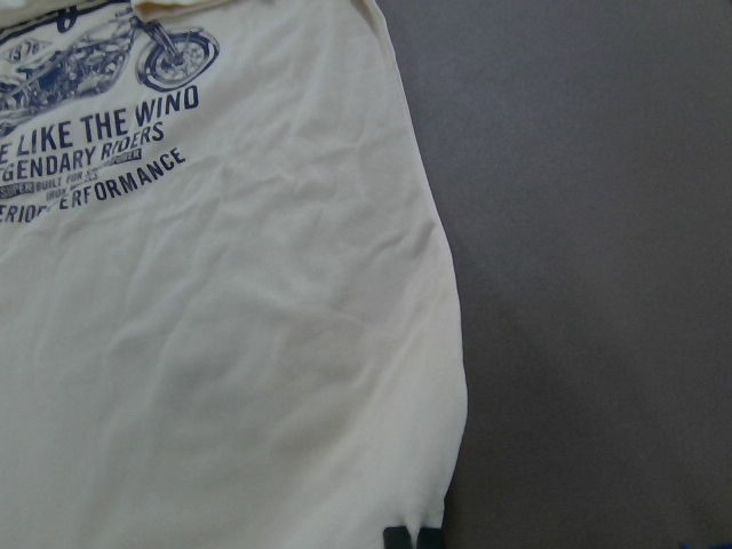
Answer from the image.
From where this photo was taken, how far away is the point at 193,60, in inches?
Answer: 12.5 inches
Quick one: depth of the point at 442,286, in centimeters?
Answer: 24.2 centimeters
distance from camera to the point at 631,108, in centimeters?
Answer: 26.5 centimeters
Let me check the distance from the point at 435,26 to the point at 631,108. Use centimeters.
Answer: 11.8 centimeters
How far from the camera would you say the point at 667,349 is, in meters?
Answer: 0.219 meters
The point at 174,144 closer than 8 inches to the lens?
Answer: no
